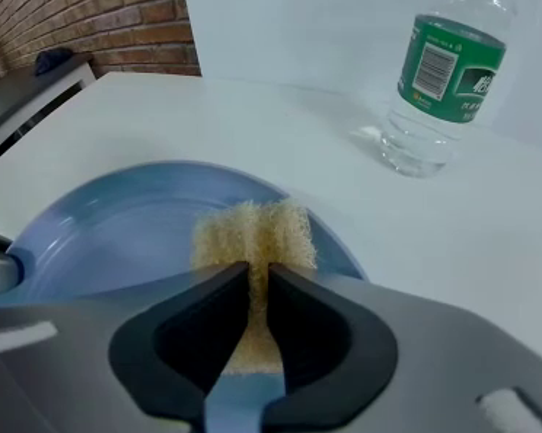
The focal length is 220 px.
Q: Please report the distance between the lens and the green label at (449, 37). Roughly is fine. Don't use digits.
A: Three inches
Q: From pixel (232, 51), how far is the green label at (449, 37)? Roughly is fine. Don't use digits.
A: Ten inches
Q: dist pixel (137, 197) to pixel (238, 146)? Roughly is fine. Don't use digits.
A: Four inches
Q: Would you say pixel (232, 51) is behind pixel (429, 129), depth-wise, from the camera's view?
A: Yes
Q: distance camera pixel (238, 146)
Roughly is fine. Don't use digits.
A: Eight inches
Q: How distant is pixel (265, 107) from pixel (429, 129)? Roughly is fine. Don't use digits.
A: Seven inches
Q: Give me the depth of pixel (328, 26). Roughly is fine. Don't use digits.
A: Seven inches
